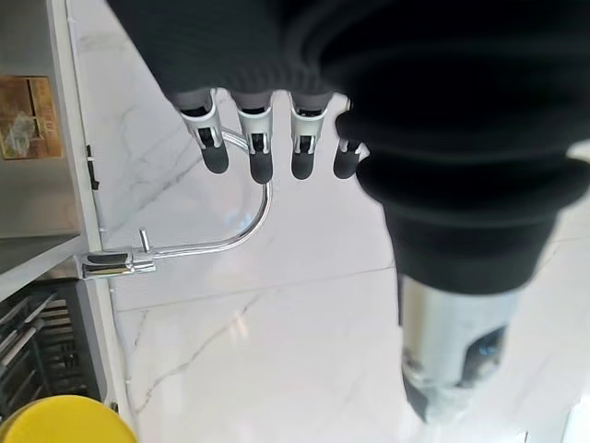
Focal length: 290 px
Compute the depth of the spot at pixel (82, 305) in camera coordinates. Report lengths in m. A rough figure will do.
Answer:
0.42
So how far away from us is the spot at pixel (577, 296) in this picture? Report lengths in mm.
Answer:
1047
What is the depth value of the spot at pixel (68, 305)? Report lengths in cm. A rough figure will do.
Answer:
40
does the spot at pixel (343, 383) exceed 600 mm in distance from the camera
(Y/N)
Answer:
Y.
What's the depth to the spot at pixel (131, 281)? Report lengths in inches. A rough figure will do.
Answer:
23
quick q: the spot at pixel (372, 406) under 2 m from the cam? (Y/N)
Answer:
Y.
